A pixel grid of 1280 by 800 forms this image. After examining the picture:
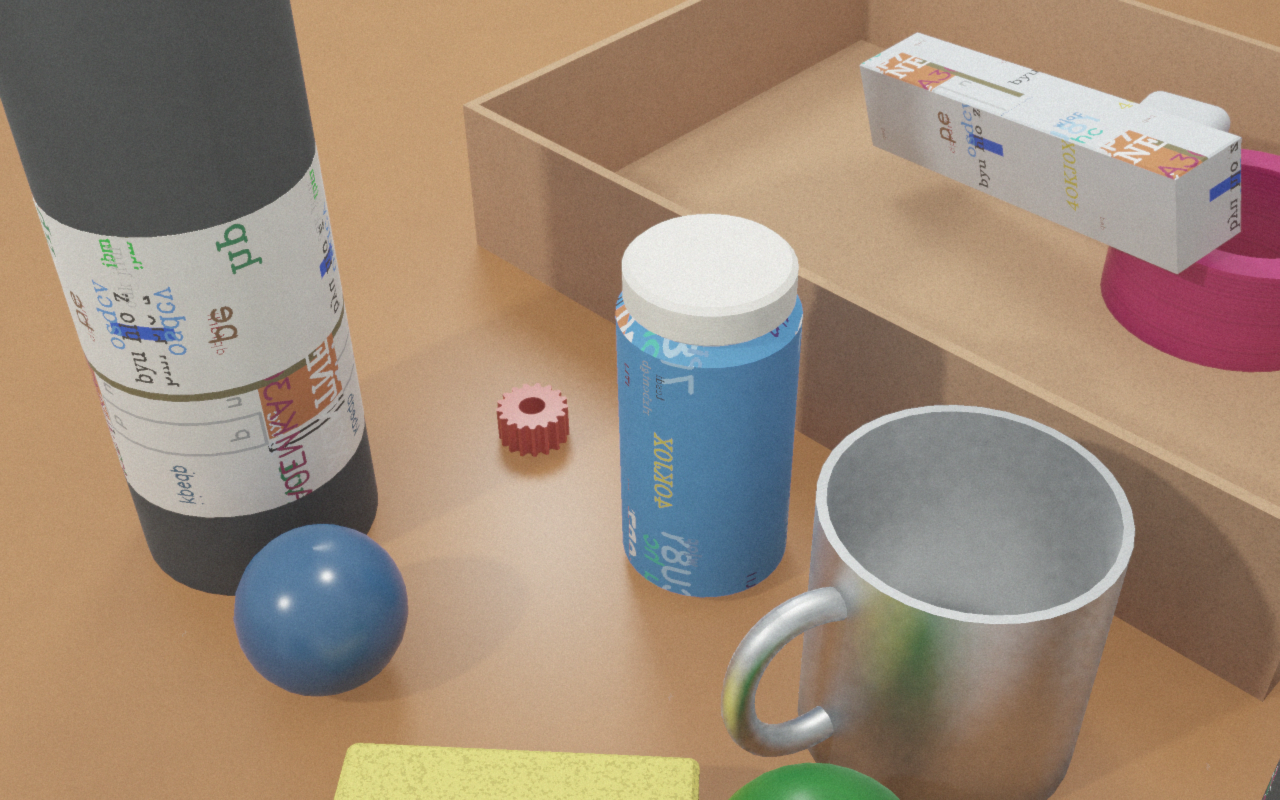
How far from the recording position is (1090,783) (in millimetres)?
459

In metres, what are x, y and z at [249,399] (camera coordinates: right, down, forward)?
(-0.127, 0.000, 0.471)

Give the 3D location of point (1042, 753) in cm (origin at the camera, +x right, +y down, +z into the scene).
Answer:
(12.0, 10.5, 43.0)

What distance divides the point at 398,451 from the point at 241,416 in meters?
0.116

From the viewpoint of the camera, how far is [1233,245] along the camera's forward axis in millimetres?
674

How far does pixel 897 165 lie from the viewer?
2.443 ft

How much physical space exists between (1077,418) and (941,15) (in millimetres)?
393

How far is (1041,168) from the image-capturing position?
0.614 metres

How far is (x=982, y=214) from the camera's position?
0.708m

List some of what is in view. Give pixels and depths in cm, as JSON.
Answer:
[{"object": "mug", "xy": [960, 549], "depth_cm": 48.8}, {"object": "box", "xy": [1058, 149], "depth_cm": 59.8}]

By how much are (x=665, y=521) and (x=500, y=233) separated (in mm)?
233

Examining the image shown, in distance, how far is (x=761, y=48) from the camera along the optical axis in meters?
0.787

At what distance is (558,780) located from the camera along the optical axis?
0.432 metres

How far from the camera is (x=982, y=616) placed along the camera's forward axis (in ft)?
1.266

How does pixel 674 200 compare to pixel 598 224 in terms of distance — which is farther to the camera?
pixel 674 200

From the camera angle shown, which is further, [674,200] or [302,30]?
[302,30]

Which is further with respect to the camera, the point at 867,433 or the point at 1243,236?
the point at 1243,236

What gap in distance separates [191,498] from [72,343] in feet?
0.616
